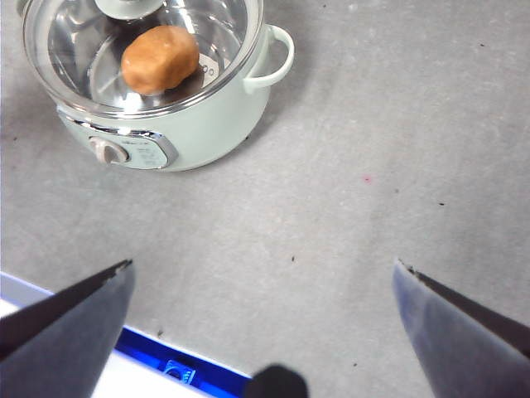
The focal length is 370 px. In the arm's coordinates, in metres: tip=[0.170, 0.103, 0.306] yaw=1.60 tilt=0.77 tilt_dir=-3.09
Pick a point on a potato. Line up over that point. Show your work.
Potato: at (159, 59)
Where the gripper would land: (275, 334)
Error right in the picture ≈ -0.122 m
Error up in the picture ≈ 0.264 m
Picture right, in the arm's axes = (cos(yaw), sin(yaw)) = (cos(1.60), sin(1.60)) = (-0.029, 1.000)
Picture up, in the arm's axes = (-sin(yaw), cos(yaw)) = (-1.000, -0.029)
Move = error right * picture right + error up * picture up = -0.122 * (-0.029, 1.000) + 0.264 * (-1.000, -0.029) = (-0.260, -0.130) m
Target = tip + move = (0.170, 0.103) + (-0.260, -0.130) = (-0.090, -0.027) m
Distance to move = sqrt((-0.260)^2 + (-0.130)^2) = 0.291 m
Lined up to begin with (within 0.02 m)? 0.291 >= 0.02, so no
